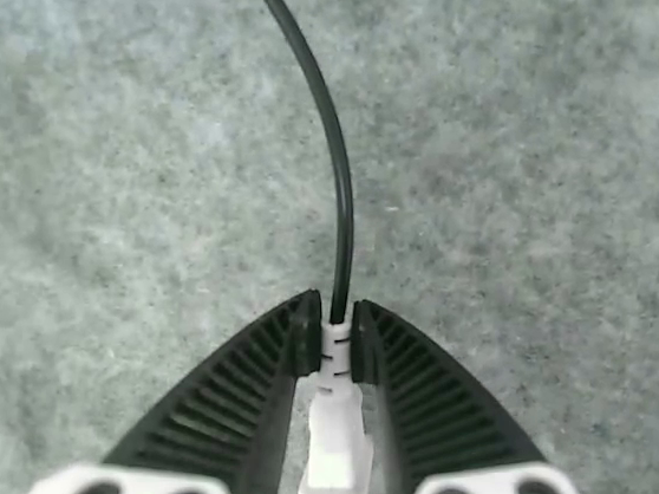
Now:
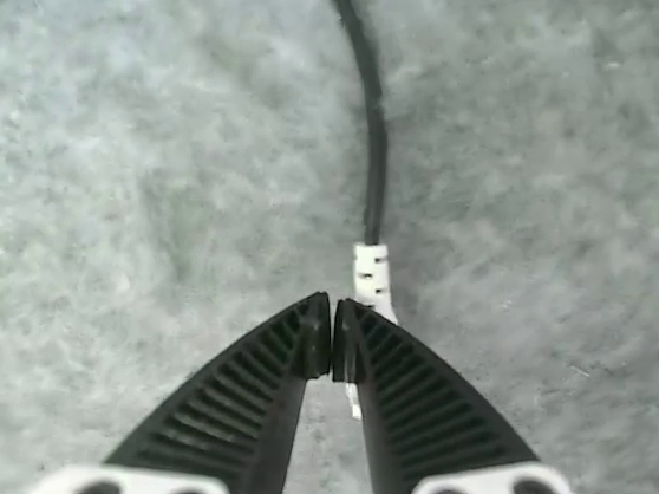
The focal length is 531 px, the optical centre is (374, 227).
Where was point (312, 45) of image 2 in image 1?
[130, 226]
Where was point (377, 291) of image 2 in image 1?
hidden
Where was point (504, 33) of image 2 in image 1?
[296, 194]
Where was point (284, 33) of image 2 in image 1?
[104, 220]
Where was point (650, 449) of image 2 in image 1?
out of view
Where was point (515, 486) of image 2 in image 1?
on the gripper
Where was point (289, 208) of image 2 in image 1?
[130, 375]
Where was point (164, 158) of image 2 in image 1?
[10, 344]
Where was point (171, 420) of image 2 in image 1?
on the gripper
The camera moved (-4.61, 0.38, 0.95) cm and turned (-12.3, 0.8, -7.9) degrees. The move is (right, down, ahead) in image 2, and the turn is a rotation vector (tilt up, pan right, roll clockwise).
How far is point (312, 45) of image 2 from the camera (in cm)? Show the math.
In image 1: (130, 226)
Lens distortion: small
Corrected for the turn = (130, 226) rotated by (12.3, -0.8, 7.9) degrees = (124, 74)
Parallax in x = 124 − 312 = -188 px
Pixels from centre = 124 − 374 = -250 px
Depth = (focal length × move right − pixels from centre × move ahead) / parallax = (531 × (-4.61) − (-250) × 0.95) / (-188) = (-2447.91 − (-237.5)) / (-188) = -2210.41 / (-188) = 11.8 cm
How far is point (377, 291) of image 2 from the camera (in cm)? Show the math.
In image 1: hidden, so can't triangulate
Estimated depth ≈ 13.3 cm
